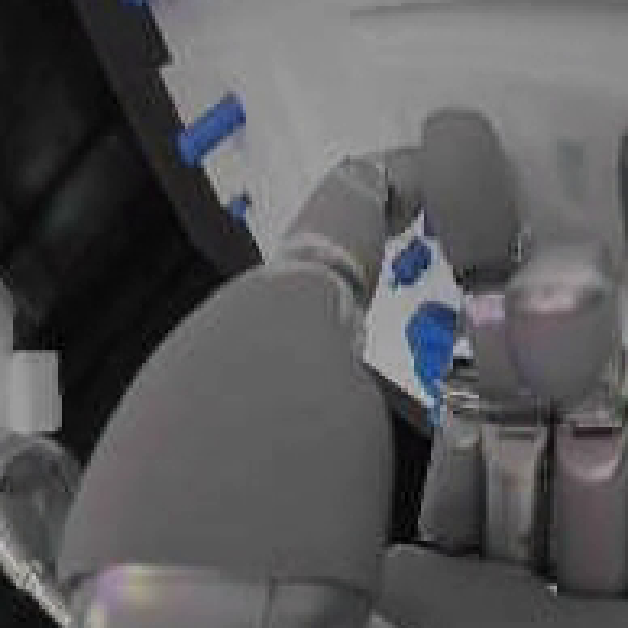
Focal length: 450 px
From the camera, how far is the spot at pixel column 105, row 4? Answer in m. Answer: About 0.385 m.
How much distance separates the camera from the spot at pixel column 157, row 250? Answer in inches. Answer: I'd say 51.7 in.
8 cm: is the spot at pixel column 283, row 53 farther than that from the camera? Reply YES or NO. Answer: YES
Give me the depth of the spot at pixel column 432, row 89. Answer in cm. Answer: Approximately 12.5 cm.
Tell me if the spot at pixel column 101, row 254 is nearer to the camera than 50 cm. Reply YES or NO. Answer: NO
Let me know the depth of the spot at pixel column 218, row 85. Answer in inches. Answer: Roughly 9.4 in from the viewpoint.
